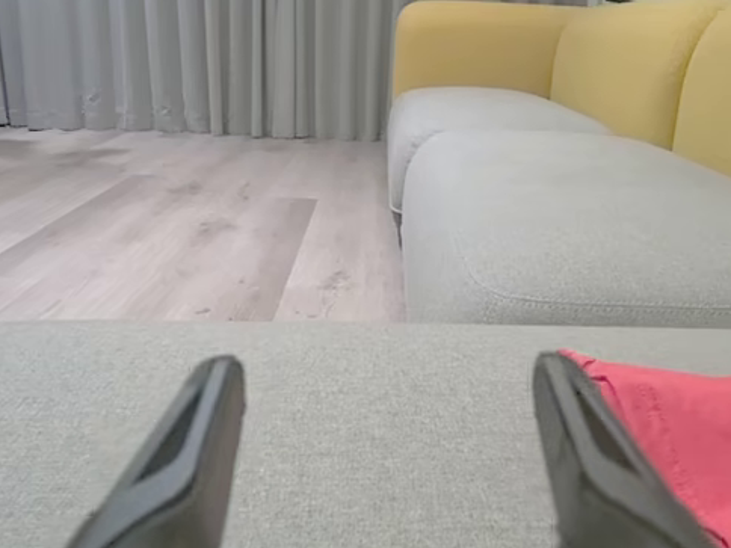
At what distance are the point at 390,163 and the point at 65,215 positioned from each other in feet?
3.187

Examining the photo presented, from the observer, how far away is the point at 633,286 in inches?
27.61

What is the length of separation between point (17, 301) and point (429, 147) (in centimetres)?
90.7

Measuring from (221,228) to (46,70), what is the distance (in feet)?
7.252

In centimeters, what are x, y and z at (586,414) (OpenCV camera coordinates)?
(2.7, 1.7, 9.0)

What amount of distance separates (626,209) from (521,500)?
0.662m

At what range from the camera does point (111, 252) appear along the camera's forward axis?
1.871m

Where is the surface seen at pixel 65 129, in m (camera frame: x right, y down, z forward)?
(-1.512, -0.730, 3.794)

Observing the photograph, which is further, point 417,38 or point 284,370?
point 417,38

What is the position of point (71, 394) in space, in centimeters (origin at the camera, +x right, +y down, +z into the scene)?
(-15.7, 6.5, 39.3)

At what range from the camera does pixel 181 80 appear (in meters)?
3.773

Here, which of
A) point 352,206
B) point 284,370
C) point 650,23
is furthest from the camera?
point 352,206

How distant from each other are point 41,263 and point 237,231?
529 millimetres

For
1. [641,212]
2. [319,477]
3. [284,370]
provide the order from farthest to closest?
[641,212] → [284,370] → [319,477]

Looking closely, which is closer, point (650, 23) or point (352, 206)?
point (650, 23)

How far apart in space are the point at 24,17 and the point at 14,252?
2.329 metres

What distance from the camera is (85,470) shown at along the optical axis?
0.322 metres

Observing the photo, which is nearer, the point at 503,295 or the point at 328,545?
the point at 328,545

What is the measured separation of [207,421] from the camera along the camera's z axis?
0.290ft

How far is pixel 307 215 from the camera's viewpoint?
2.316m

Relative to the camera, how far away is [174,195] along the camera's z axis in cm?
249.3

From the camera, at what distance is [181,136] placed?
3712 millimetres

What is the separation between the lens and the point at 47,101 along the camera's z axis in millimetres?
3797
